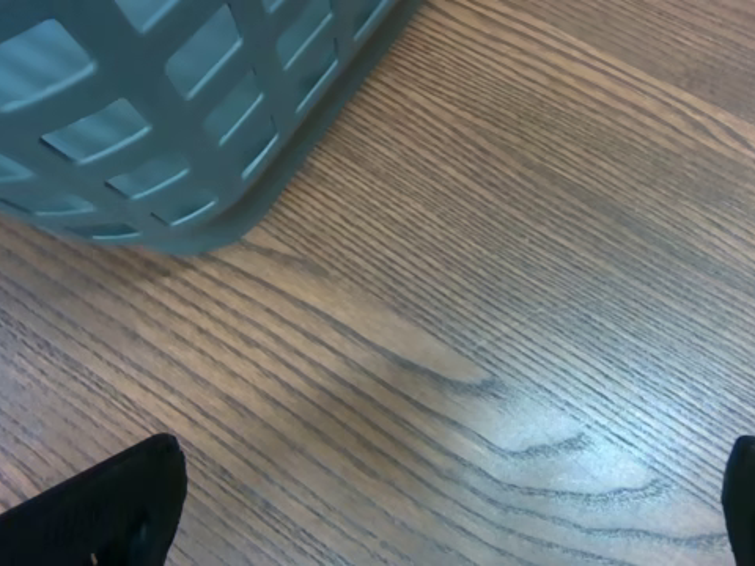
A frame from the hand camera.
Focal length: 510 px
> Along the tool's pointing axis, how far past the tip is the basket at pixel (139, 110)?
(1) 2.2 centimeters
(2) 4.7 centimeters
(2) 4.7 centimeters
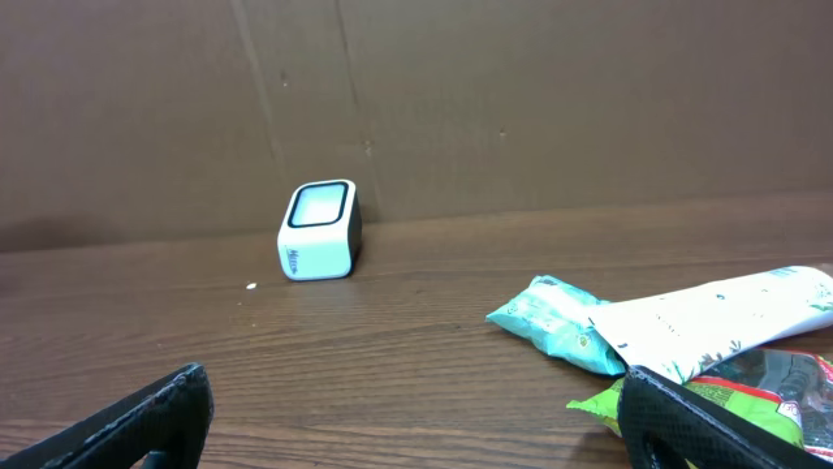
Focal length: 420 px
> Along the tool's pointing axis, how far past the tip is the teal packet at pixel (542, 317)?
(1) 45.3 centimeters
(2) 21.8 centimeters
(2) 21.8 centimeters
